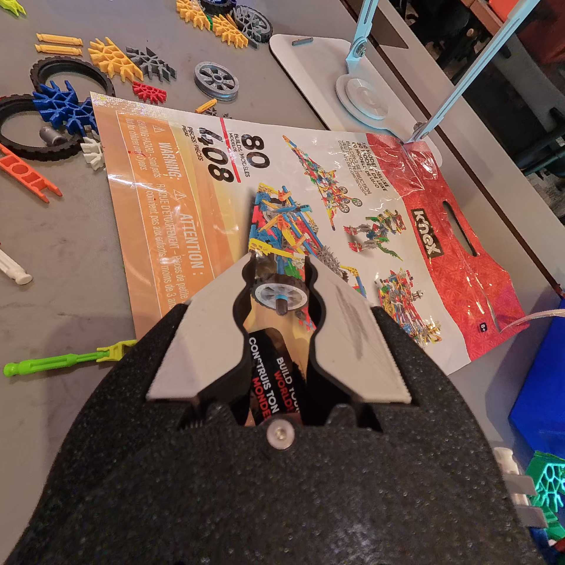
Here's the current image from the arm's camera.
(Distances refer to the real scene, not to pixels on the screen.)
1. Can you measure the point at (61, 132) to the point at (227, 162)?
103mm
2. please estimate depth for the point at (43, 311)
118mm
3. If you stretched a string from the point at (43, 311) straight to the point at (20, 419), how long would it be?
47mm
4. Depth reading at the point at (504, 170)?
395mm
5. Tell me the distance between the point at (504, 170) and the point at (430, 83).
195mm
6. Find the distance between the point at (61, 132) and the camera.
150mm
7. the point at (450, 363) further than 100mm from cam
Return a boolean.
True
